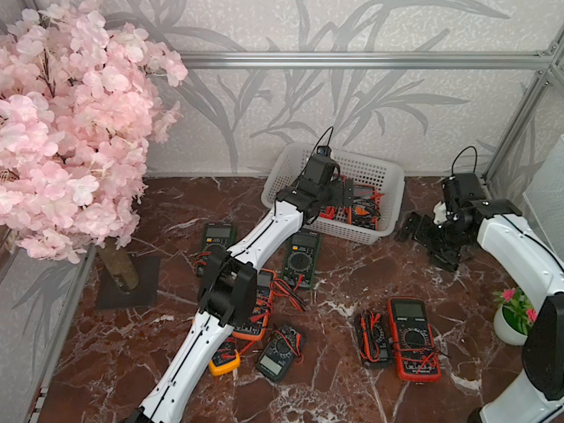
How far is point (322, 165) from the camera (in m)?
0.849
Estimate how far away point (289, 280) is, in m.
0.973
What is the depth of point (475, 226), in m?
0.647
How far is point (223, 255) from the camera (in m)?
0.701
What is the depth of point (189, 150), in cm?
120.7
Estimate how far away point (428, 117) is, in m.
1.124
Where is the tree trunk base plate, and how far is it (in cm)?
(146, 291), 97.7 cm
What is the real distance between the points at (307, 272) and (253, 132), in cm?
44.4
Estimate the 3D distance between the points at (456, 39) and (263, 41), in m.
0.462
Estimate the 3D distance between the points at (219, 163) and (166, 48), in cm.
58.2
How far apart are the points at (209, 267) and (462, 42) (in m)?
0.797
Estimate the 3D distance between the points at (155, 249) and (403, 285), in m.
0.651
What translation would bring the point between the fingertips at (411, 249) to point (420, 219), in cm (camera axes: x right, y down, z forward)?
-0.7, -7.1, -7.8
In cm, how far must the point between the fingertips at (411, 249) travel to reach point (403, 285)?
13.3
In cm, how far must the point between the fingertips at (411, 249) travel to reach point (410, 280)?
13.5
